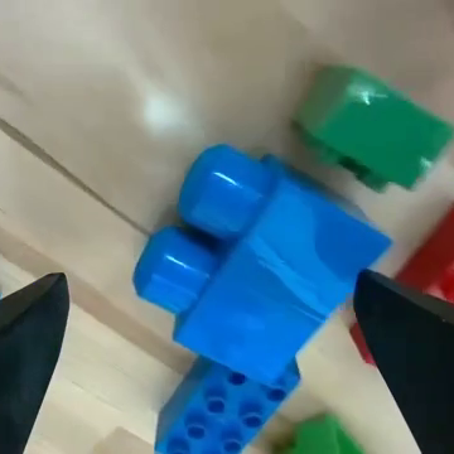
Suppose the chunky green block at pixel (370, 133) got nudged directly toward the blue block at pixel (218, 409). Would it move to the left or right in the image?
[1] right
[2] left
2

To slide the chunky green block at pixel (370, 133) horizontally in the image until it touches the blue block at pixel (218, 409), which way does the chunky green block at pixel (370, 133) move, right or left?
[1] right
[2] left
2

